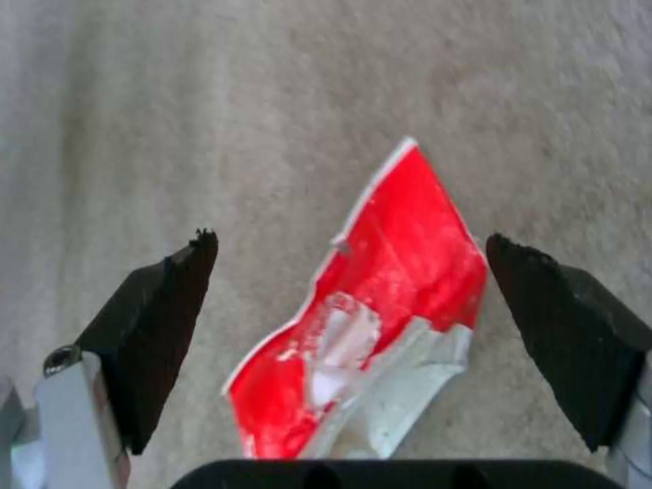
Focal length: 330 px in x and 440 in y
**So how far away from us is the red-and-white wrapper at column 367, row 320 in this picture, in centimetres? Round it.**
16 cm

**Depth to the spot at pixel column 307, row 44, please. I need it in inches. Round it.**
9 in

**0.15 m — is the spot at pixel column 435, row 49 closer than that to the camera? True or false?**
false

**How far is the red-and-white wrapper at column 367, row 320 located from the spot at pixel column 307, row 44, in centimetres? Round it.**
15 cm

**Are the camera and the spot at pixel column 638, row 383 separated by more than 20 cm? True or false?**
false

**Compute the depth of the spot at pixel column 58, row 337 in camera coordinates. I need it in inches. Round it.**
12 in

